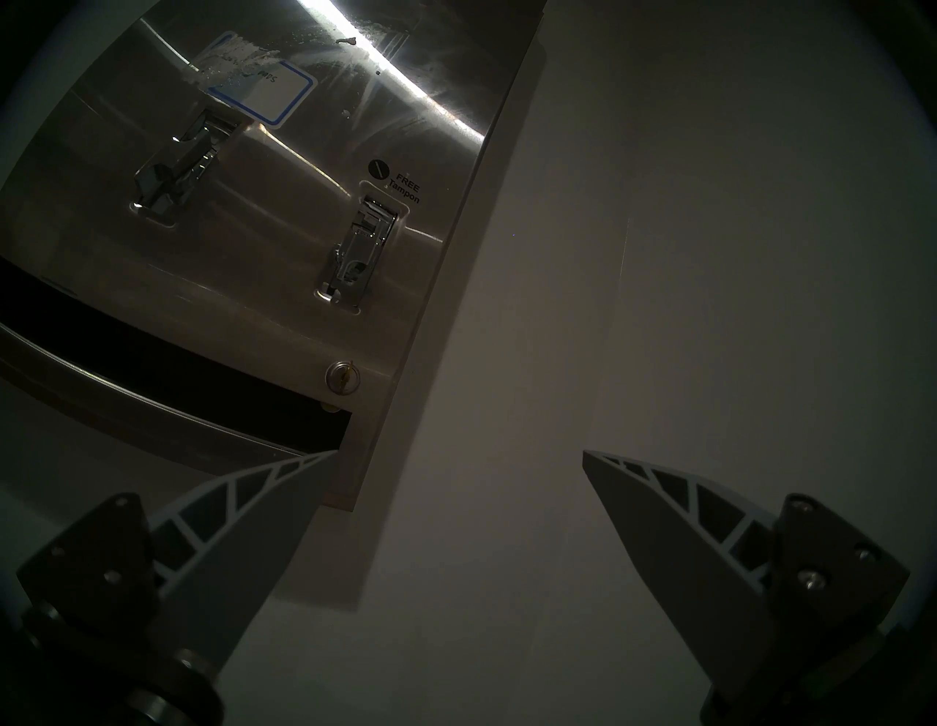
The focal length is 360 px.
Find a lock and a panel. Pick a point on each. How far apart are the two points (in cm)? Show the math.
Lock: at (343, 377), depth: about 23.2 cm
Panel: at (283, 304), depth: about 21.7 cm
Difference in the image plane: about 5.8 cm
Depth difference = 23.2 - 21.7 = 1.5 cm
Distance = sqrt(difference in the image plane^2 + depth difference^2) = sqrt(5.8^2 + 1.5^2) = 6.0 cm
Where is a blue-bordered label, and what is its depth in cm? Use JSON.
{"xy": [264, 91], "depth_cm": 21.3}
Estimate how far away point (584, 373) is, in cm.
42.8
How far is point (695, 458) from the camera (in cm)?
33.9
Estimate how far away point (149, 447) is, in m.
0.179
